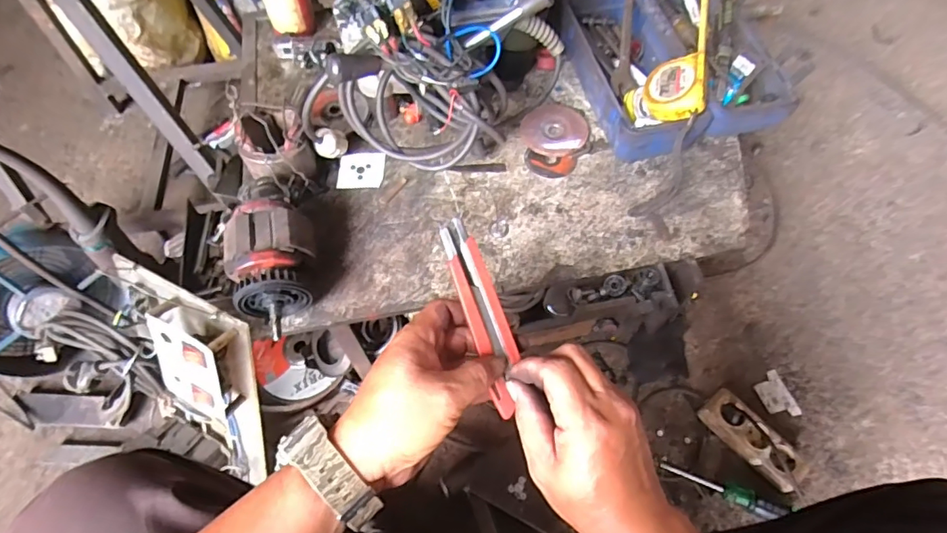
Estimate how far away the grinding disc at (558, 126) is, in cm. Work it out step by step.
Edge pixels: (518, 129), (590, 129)
True size parallel to the image plane ≈ 9.9 cm
Size in pixels = 590 - 518 = 72 px
Focal length ≈ 510 px
Depth = focal length * true size / size in pixels = 510 * 9.9 / 72 = 70.1 cm
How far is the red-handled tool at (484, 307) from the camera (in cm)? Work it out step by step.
Edge pixels: (452, 219), (514, 414)
True size parallel to the image plane ≈ 15.6 cm
Size in pixels = sqrt((514 - 452)^2 + (414 - 219)^2) = 205 px
Depth = focal length * true size / size in pixels = 510 * 15.6 / 205 = 38.8 cm
